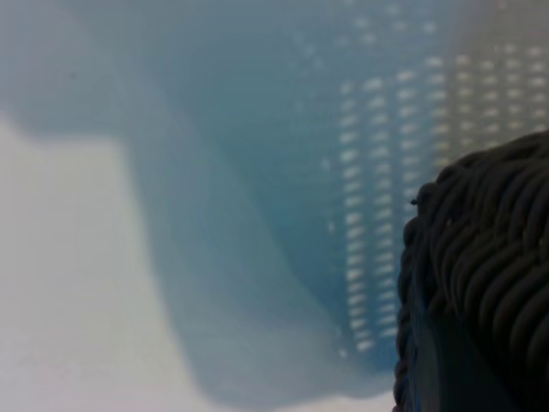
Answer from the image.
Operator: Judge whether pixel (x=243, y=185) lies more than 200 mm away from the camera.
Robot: No.
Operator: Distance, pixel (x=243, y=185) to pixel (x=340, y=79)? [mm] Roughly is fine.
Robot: Roughly 51 mm.
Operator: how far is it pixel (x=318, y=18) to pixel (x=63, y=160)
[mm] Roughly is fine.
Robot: Roughly 93 mm.
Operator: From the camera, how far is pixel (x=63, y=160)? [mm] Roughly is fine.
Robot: Roughly 137 mm.
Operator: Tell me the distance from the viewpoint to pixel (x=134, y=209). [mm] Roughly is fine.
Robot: Roughly 150 mm.
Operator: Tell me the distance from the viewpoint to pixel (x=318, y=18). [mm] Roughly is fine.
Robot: Roughly 147 mm.
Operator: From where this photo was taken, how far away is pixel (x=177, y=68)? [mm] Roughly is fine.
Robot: Roughly 138 mm.
